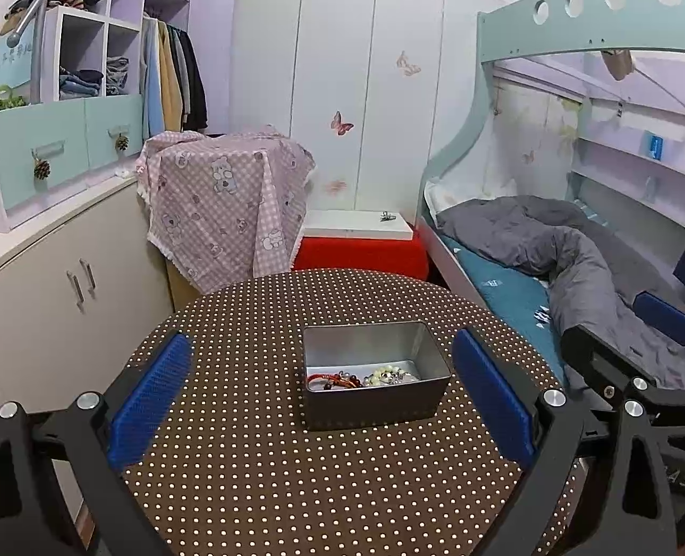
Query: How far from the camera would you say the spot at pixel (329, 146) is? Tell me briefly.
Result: Around 168 cm.
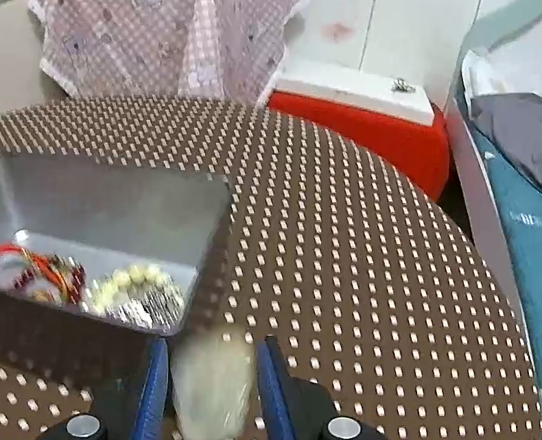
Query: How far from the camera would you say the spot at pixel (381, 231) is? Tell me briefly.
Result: Around 30 cm.
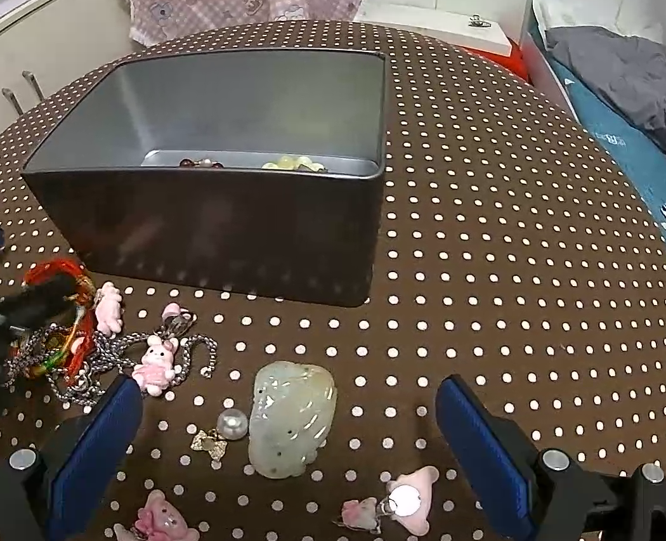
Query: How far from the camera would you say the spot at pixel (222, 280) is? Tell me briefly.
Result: Around 16 cm.
